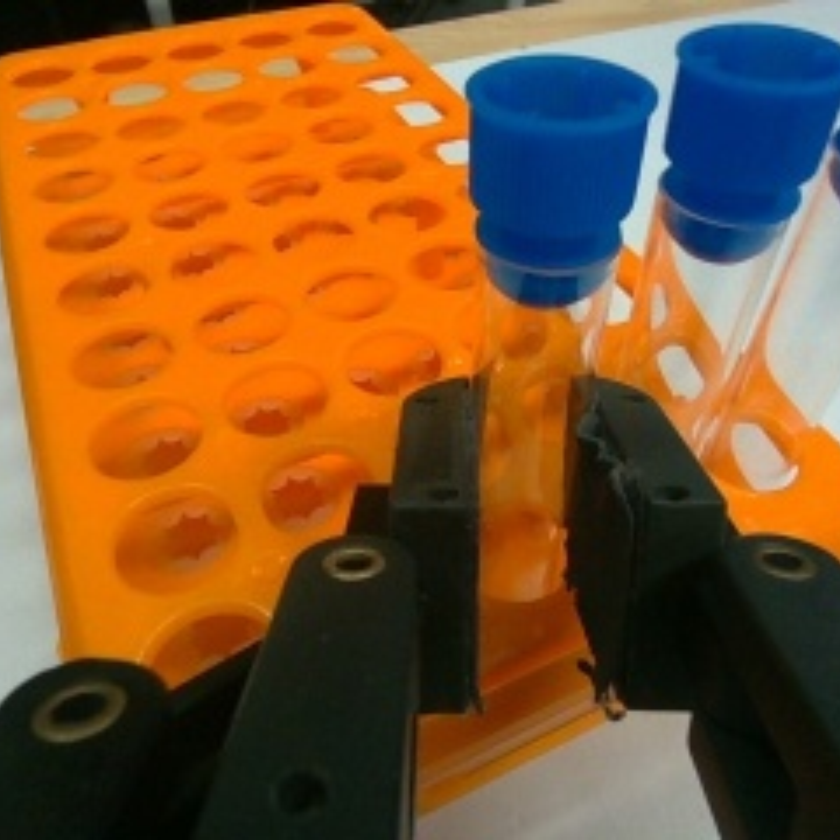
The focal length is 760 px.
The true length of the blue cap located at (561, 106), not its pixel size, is 2 cm.
